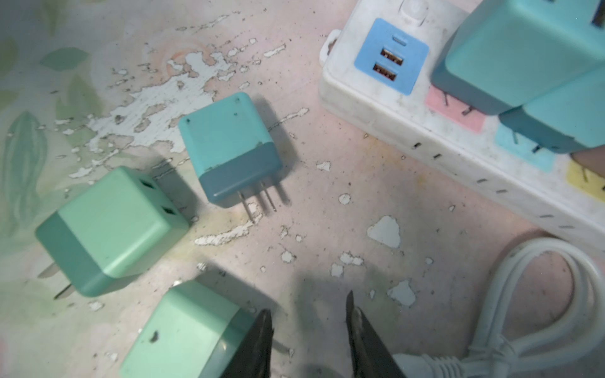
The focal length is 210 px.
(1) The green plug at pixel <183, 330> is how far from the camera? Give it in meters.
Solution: 0.095
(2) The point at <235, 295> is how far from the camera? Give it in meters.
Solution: 0.122
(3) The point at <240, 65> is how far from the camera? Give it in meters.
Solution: 0.143
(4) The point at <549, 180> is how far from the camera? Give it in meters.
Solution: 0.113
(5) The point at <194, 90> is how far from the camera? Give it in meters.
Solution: 0.138
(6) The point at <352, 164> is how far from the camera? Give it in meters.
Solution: 0.139
